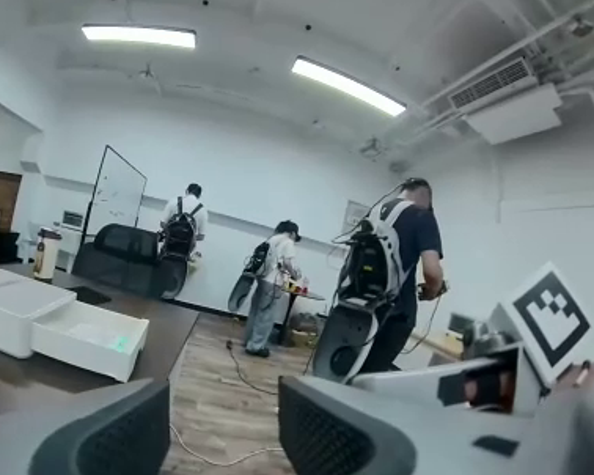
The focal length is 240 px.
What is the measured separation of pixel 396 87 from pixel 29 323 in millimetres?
3614

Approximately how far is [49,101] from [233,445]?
4.745 m

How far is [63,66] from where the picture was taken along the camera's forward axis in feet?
6.663

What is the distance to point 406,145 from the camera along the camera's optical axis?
357.5 cm

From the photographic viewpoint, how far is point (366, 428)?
0.168 feet

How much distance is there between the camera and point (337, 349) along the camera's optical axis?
124.3cm

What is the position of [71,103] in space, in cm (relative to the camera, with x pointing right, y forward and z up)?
(-333.7, 239.1, 231.2)

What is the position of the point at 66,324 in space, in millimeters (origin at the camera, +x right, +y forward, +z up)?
(-490, 334, -191)

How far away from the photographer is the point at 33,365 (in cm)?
19.6

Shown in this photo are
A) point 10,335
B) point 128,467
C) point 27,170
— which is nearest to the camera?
point 128,467

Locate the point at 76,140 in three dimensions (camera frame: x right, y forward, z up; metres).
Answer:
(-3.153, 2.430, 1.592)

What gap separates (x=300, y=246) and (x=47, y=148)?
13.957 feet

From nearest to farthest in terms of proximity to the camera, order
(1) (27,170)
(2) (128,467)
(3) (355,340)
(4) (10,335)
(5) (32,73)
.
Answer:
(2) (128,467), (4) (10,335), (3) (355,340), (5) (32,73), (1) (27,170)

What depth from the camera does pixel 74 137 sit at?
2.419 meters

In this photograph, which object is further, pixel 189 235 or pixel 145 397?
pixel 189 235

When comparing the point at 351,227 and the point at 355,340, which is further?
the point at 351,227

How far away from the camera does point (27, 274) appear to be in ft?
1.529

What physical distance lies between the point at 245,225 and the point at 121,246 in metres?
2.397

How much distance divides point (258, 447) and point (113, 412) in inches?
58.66

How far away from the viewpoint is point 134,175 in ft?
8.010

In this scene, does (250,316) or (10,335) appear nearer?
(10,335)

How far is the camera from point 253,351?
2260mm

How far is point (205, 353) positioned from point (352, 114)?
3.566 metres
